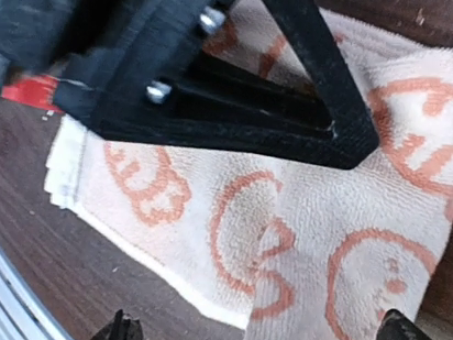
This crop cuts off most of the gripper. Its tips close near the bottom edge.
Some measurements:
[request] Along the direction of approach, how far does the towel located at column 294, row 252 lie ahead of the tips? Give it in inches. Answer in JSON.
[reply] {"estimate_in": 1.3}
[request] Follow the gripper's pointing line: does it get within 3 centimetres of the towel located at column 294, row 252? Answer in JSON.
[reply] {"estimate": true}
